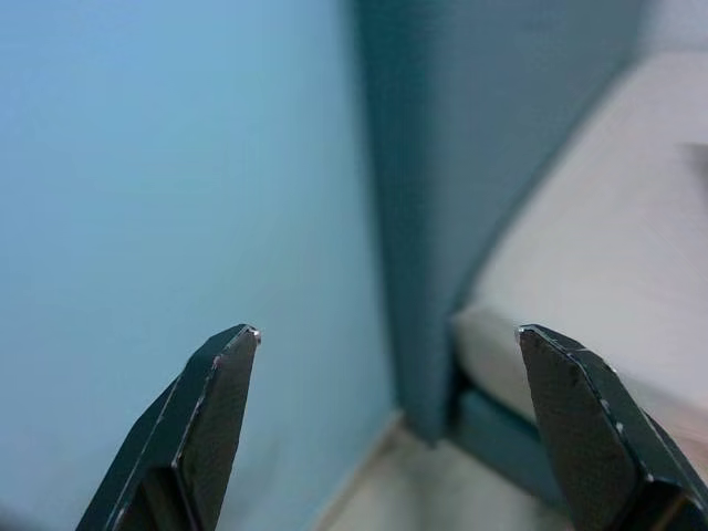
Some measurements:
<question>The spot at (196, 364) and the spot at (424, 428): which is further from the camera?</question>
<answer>the spot at (424, 428)</answer>
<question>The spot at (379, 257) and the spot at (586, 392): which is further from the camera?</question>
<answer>the spot at (379, 257)</answer>
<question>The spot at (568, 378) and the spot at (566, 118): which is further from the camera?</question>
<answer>the spot at (566, 118)</answer>
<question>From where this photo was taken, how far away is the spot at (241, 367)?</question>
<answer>9.9 cm</answer>
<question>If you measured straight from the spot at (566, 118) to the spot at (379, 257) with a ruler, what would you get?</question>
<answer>45.9 cm</answer>
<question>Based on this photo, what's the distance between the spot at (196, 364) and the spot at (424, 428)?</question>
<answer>81.9 cm</answer>
